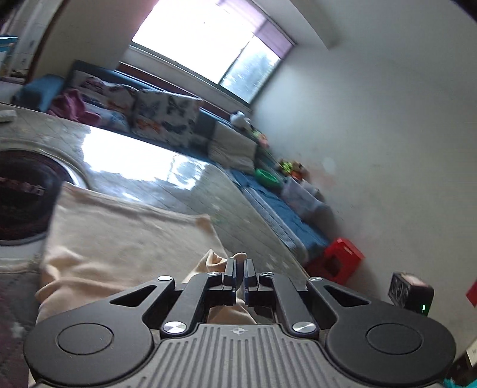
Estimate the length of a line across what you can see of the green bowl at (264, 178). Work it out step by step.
Physical size ≈ 29.3 cm
Opposite edges: (255, 171), (278, 187)
Apparent size = sqrt((278 - 255)^2 + (187 - 171)^2) = 28 px
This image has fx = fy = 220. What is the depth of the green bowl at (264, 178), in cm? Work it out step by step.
Depth = focal length * physical size / apparent size = 220 * 29.3 / 28 = 230.2 cm
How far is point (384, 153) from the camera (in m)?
1.75
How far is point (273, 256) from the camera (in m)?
0.49
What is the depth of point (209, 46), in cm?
225.6
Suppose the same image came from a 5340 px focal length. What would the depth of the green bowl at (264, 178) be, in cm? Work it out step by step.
Depth = focal length * physical size / apparent size = 5340 * 29.3 / 28 = 5587.9 cm
